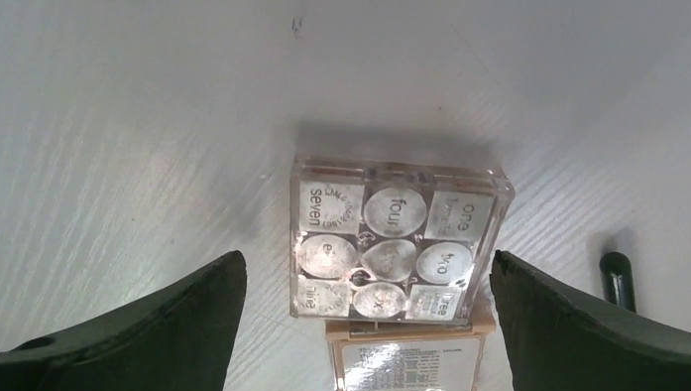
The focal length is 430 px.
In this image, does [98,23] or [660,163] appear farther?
[660,163]

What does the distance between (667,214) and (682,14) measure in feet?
0.238

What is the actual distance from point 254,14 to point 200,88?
27mm

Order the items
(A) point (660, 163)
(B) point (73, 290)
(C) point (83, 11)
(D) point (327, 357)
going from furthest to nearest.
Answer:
(D) point (327, 357) > (B) point (73, 290) > (A) point (660, 163) > (C) point (83, 11)

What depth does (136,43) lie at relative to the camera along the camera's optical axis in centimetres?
11.9

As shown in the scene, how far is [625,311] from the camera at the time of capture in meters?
0.084

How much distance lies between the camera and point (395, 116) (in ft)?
0.423

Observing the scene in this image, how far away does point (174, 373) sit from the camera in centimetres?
9.6

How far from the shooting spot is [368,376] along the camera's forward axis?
0.609ft

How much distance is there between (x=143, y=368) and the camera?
8.4 centimetres

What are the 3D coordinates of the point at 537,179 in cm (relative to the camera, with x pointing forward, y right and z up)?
(14.0, 6.5, 0.6)

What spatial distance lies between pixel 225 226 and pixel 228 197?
0.013 metres

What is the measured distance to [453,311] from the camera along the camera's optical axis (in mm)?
160

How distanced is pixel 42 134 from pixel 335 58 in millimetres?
92

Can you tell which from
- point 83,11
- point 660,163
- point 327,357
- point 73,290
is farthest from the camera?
point 327,357

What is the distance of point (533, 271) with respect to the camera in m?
0.114

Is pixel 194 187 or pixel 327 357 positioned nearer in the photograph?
pixel 194 187

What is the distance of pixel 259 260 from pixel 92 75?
79 millimetres

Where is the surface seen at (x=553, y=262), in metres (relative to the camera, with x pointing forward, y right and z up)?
(0.162, 0.082, -0.026)

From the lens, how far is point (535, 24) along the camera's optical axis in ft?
0.372

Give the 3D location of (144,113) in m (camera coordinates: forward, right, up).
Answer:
(0.130, -0.059, 0.024)

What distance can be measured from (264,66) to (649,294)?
178 millimetres
